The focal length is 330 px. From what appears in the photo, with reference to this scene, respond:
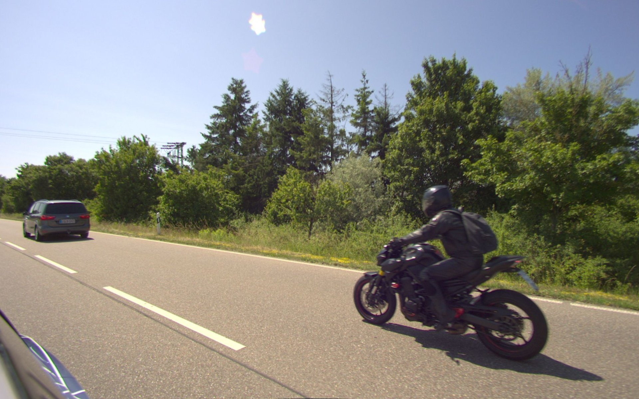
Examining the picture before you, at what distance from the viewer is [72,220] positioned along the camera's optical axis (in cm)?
1245

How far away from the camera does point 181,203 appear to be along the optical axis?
20.7m

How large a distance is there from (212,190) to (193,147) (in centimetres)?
1583

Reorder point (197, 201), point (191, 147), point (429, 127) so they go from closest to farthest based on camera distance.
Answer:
point (429, 127) < point (197, 201) < point (191, 147)

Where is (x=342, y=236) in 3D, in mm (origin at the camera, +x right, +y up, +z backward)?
(1131, -1517, -13510)

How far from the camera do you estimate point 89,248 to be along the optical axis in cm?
1172

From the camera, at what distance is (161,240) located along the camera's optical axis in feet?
45.3

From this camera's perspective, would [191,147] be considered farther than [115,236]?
Yes

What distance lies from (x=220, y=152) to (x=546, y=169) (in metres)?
30.2

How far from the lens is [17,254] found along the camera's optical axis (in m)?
10.5

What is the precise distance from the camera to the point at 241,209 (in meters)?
29.7

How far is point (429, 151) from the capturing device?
13653 mm

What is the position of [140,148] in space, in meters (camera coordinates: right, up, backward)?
(-15.17, 4.26, -28.96)

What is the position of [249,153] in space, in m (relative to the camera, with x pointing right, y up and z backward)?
(-6.03, 4.03, -30.92)

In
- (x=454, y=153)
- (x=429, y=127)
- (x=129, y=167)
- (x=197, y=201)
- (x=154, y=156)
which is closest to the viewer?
(x=454, y=153)

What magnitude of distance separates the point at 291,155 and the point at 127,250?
19596 mm

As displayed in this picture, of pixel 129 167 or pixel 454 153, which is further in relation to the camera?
pixel 129 167

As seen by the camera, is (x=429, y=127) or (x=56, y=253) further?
(x=429, y=127)

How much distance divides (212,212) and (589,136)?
1874 cm

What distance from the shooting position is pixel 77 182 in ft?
126

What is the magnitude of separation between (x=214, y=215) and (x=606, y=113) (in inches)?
750

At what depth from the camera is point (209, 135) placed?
113ft

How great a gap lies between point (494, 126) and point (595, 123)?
632 centimetres
